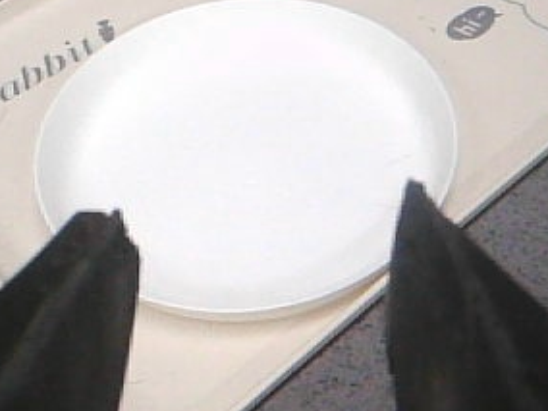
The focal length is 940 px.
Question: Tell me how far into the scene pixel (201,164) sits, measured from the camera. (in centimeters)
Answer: 42.1

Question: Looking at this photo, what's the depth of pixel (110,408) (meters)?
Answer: 0.116

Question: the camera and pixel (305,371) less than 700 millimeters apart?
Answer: Yes.

